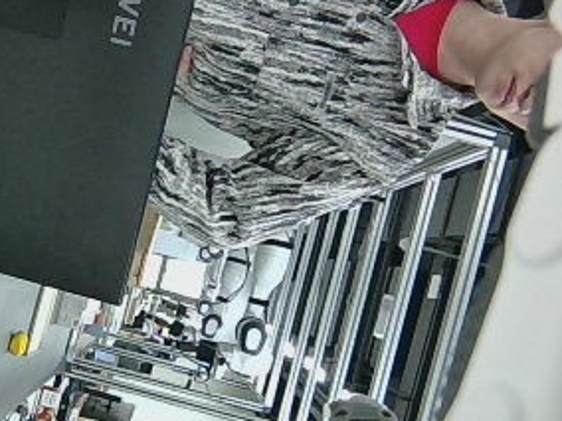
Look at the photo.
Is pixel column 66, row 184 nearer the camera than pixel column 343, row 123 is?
yes
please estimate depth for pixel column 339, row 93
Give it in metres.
Roughly 1.34 m.
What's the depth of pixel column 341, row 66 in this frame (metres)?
Depth: 1.37 m.
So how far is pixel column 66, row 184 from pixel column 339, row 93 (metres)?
My estimate is 0.65 m.
